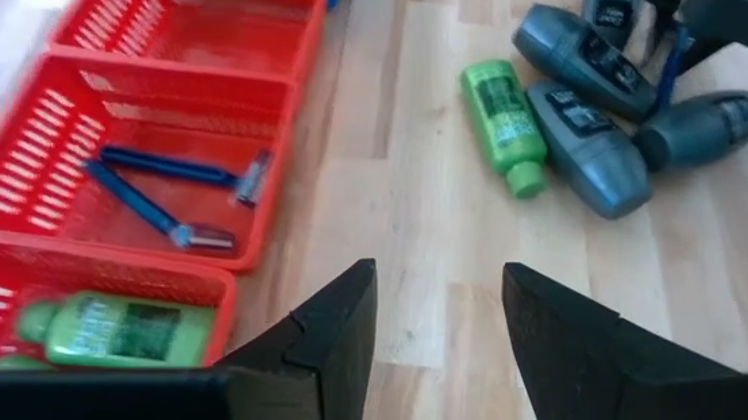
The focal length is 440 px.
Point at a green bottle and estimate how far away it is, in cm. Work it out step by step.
Location: (505, 123)
Endpoints: (481, 138), (534, 117)
Size in the image = √((534 − 481)² + (138 − 117)²) = 57 px
True size ≈ 3.7 cm
Distance = focal length × true size / size in the image = 440 × 3.7 / 57 = 28.6 cm
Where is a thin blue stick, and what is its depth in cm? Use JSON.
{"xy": [667, 69], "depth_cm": 30.6}
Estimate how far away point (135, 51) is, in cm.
31.1
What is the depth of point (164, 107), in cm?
28.4
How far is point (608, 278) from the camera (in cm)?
27.0
